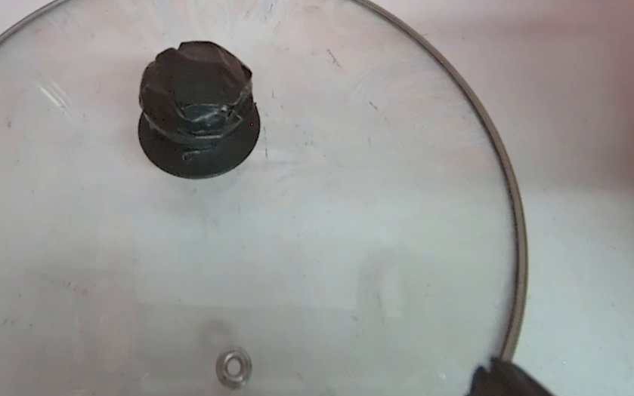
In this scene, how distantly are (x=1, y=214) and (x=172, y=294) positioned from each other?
74 mm

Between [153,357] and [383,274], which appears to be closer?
[153,357]

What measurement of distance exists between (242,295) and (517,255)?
3.93 inches

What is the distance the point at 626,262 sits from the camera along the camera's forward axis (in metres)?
0.209

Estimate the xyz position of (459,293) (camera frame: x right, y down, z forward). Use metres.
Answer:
(0.046, 0.029, 0.194)

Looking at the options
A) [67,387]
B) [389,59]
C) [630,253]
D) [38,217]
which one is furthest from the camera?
[389,59]

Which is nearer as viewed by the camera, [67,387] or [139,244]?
[67,387]

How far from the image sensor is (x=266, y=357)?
0.573 feet

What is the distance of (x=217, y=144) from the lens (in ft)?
0.553

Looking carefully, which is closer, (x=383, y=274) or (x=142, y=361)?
(x=142, y=361)

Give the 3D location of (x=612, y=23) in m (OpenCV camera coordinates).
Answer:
(0.148, -0.086, 0.278)

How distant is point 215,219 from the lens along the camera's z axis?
0.636 ft

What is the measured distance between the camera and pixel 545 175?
8.83 inches

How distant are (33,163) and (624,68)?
0.891 feet

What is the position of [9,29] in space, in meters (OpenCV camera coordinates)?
(-0.155, -0.079, 0.225)

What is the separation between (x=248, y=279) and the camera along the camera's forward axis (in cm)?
18.5

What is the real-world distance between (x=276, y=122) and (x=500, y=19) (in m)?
0.135

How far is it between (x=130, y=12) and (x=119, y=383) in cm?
16.9

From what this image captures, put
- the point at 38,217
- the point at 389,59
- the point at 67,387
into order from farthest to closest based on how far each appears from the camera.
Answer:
the point at 389,59 → the point at 38,217 → the point at 67,387

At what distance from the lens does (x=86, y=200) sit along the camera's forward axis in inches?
7.48

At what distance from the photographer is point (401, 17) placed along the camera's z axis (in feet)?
0.868

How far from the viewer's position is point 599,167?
0.229 meters

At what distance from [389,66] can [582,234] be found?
0.099 metres
